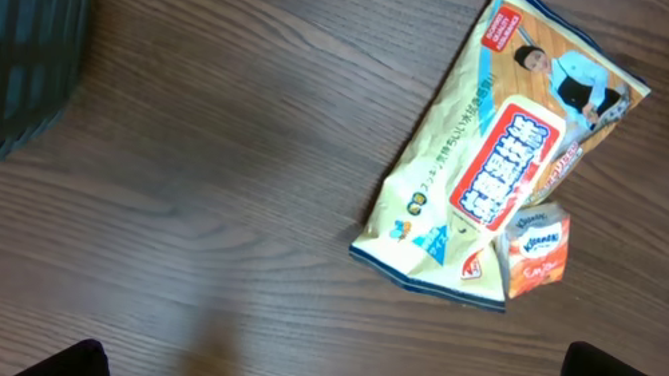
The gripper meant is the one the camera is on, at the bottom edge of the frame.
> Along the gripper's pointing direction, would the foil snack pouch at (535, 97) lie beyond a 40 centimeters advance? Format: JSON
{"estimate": false}
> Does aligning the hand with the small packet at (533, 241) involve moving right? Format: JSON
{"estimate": true}
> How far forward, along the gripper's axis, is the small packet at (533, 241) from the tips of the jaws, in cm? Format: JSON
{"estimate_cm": 22.8}
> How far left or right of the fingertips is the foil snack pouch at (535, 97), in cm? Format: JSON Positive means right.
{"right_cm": 15.4}
